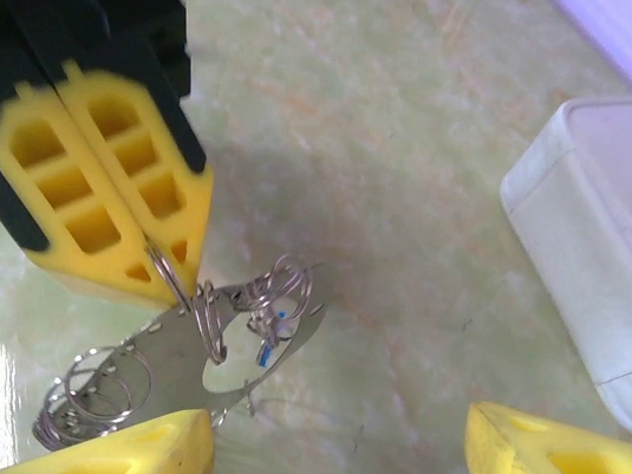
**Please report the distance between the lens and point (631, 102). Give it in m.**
0.376 m

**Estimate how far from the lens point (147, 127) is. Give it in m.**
0.122 m

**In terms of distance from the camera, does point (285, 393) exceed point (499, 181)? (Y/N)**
N

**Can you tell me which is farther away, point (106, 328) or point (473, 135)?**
Point (473, 135)

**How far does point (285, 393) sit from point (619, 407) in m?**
0.237 m

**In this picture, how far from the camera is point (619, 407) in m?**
0.315 m

